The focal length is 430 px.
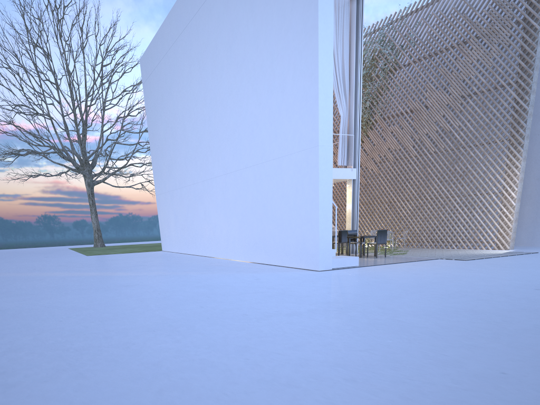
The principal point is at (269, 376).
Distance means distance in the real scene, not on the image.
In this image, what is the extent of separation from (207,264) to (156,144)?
5250mm

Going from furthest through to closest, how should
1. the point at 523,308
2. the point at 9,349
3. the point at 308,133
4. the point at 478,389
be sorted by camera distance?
the point at 308,133 > the point at 523,308 > the point at 9,349 > the point at 478,389

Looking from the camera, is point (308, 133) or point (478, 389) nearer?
point (478, 389)

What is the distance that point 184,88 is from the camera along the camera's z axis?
26.6ft

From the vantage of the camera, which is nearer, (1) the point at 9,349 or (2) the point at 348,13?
(1) the point at 9,349

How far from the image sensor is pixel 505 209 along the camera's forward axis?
7114 millimetres

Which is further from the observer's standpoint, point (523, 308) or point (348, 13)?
point (348, 13)

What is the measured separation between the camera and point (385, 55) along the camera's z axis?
8.38 meters

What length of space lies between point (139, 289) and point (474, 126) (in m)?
6.45

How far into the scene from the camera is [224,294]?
154 inches

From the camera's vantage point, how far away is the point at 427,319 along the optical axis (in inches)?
103

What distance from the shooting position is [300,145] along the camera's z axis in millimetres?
5193

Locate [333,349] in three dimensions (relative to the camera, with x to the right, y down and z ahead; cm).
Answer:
(31, -13, 209)

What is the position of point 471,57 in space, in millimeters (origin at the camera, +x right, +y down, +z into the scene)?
(3261, -5174, 7033)

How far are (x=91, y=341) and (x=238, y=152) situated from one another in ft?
17.6

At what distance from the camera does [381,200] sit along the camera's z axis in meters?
9.21

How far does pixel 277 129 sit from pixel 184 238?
15.4 feet

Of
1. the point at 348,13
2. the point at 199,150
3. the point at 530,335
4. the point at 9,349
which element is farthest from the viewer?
the point at 199,150

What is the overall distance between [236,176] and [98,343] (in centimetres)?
541

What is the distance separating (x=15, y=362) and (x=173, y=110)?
8696mm

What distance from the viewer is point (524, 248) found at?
7.54m

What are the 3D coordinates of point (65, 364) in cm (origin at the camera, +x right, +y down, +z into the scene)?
(-96, -6, 204)

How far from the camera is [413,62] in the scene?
7979 millimetres
